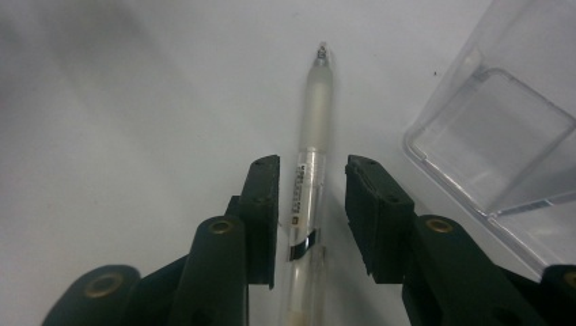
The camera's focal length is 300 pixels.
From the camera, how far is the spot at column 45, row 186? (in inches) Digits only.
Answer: 5.4
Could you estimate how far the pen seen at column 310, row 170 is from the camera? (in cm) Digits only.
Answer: 11.7
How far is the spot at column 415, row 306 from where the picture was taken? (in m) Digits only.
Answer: 0.063
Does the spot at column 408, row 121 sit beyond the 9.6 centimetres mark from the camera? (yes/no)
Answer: Yes
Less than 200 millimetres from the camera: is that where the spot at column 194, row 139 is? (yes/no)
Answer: Yes
